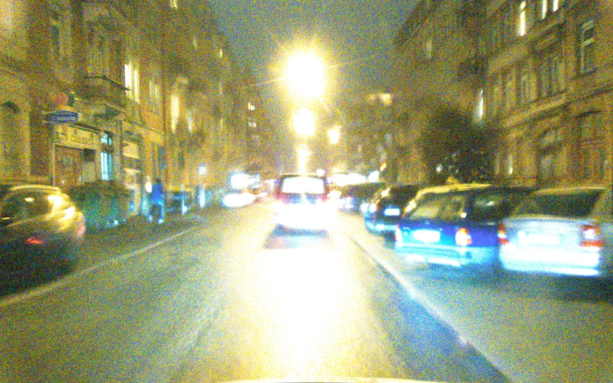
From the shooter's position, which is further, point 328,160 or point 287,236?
point 328,160

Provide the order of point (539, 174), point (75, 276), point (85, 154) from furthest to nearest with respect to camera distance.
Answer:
point (539, 174)
point (85, 154)
point (75, 276)

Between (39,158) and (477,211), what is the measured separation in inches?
526

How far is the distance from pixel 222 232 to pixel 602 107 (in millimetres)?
15521

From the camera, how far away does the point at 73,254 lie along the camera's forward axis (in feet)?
29.6

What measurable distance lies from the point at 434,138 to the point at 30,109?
23.0 metres

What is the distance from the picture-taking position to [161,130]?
2930 centimetres

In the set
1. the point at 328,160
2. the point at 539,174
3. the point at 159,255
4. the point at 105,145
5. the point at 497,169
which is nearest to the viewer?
the point at 159,255

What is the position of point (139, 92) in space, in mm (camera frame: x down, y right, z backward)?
(-4604, -8633, -25887)

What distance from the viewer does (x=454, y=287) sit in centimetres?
777

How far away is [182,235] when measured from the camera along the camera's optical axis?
52.6ft

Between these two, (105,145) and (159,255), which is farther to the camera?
(105,145)

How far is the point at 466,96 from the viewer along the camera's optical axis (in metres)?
37.3

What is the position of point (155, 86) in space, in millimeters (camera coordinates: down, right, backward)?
(-5456, -8814, -29117)

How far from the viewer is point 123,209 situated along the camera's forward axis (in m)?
20.1

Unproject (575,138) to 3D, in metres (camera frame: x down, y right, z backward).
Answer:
(-2.10, 11.64, -22.78)

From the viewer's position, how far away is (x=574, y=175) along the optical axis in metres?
22.8

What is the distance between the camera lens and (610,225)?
647cm

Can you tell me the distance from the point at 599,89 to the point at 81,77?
20.0m

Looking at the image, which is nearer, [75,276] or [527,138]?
[75,276]

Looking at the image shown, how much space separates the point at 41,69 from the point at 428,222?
13.2 metres

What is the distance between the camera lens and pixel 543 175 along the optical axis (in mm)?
25857

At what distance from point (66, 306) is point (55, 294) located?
41.7 inches
